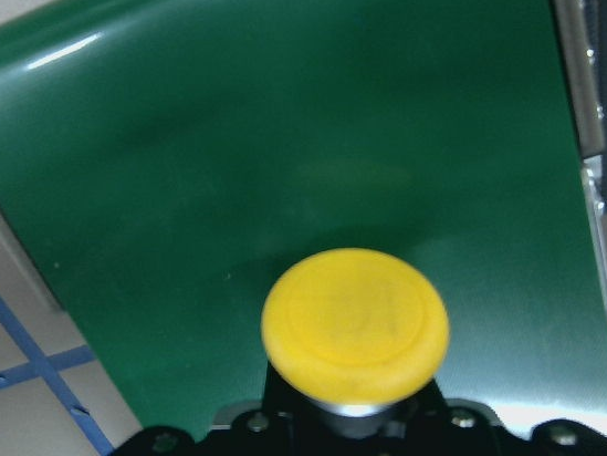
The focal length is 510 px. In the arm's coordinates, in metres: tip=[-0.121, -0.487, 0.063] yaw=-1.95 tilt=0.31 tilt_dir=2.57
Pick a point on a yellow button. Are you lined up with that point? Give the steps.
Yellow button: at (356, 322)
Going straight down, the gripper lands at: (343, 375)
Error right in the picture ≈ 0.002 m
Error up in the picture ≈ 0.038 m
Picture right, in the arm's axes = (cos(yaw), sin(yaw)) = (cos(-1.95), sin(-1.95)) = (-0.370, -0.929)
Picture up, in the arm's axes = (-sin(yaw), cos(yaw)) = (0.929, -0.370)
Move = error right × picture right + error up × picture up = 0.002 × (-0.370, -0.929) + 0.038 × (0.929, -0.370) = (0.035, -0.016) m
Target = tip + move = (-0.121, -0.487) + (0.035, -0.016) = (-0.086, -0.503) m
Distance to move = √(0.035² + (-0.016)²) = 0.038 m
Lined up (within 0.02 m)? 0.038 ≥ 0.02, so no
